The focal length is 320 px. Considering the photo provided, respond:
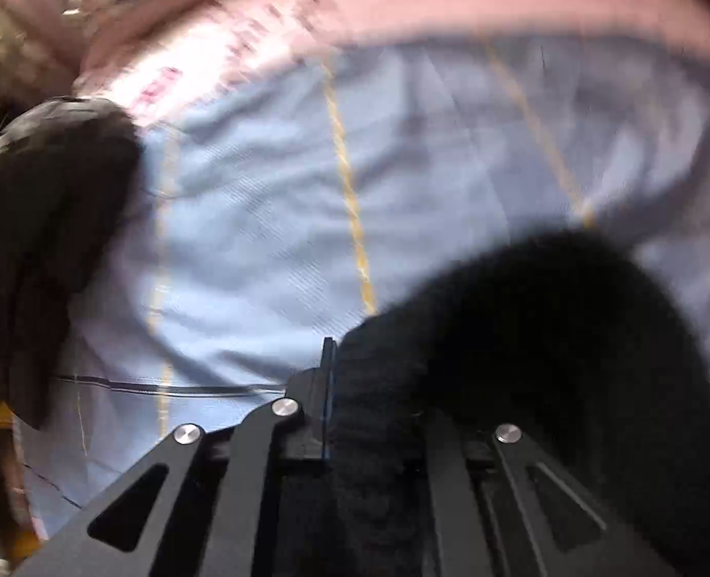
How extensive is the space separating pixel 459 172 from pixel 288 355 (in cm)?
15.1

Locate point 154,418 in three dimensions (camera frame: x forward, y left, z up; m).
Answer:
(0.179, 0.141, -0.096)

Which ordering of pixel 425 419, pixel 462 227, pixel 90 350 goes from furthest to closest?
1. pixel 90 350
2. pixel 462 227
3. pixel 425 419

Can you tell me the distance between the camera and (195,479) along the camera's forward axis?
0.054 m

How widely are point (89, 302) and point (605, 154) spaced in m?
0.449

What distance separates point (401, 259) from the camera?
0.574 ft

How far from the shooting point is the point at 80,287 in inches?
8.90

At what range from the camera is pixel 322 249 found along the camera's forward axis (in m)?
0.186

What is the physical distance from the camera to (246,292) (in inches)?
7.42

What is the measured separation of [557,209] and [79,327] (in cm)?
40.2

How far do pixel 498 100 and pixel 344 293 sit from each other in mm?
181

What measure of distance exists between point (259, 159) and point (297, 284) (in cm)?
10.3

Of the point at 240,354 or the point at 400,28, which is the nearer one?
the point at 240,354

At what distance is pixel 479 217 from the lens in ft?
0.564

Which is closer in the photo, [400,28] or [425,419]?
[425,419]

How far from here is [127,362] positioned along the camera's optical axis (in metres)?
0.195

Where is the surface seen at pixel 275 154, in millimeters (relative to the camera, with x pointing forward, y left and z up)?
(210, 58, 97)

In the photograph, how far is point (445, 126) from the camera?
190mm

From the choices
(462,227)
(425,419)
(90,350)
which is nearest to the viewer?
(425,419)

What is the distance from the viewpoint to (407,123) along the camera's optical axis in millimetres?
196

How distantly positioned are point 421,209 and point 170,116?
0.278m

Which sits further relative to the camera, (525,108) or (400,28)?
(400,28)

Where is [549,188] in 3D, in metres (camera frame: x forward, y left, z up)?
(0.166, -0.124, 0.061)
